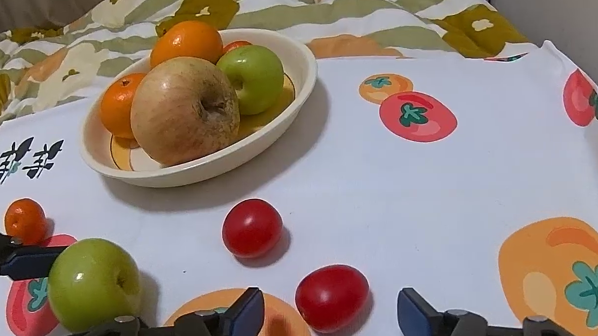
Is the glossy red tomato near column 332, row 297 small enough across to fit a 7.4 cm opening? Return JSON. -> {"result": true}
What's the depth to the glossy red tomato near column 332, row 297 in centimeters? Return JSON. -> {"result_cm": 15.8}
